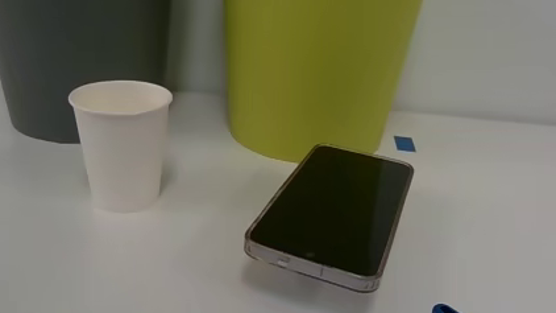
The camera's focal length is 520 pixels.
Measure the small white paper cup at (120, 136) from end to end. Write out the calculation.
Actual size ≈ 10.0 cm
Opposite edges: (120, 81), (120, 211)
Apparent size = 211 - 81 = 130 px
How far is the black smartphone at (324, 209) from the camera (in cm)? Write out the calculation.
Actual size ≈ 7.9 cm
Opposite edges: (276, 194), (394, 231)
Apparent size = √((394 - 276)² + (231 - 194)²) = 124 px
Distance from the camera = focal length · actual size / apparent size = 520 · 7.9 / 124 = 33.1 cm
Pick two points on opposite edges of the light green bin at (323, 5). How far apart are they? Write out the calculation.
Actual size ≈ 16.5 cm
Opposite edges: (225, 18), (415, 18)
Apparent size = 415 - 225 = 190 px
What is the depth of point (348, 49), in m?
0.43
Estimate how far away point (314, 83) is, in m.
0.44
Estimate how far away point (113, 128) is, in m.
0.34
